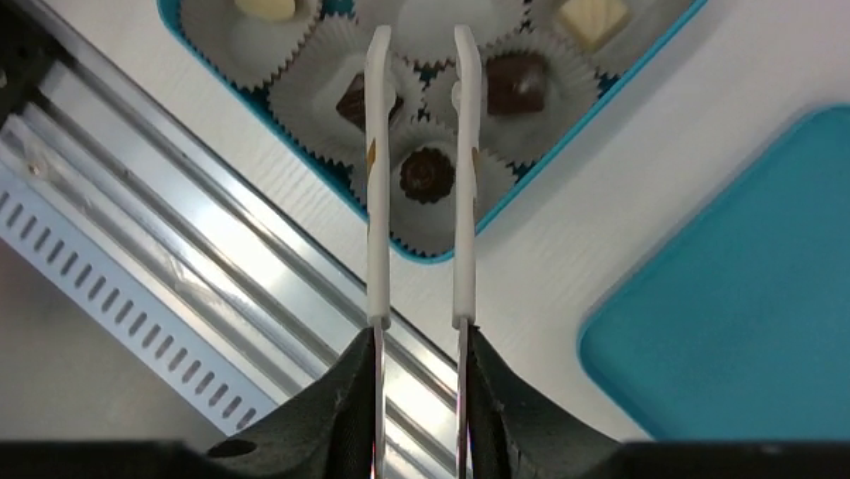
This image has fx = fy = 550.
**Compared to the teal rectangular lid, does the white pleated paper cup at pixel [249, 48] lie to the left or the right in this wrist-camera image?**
left

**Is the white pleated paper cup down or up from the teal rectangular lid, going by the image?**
up

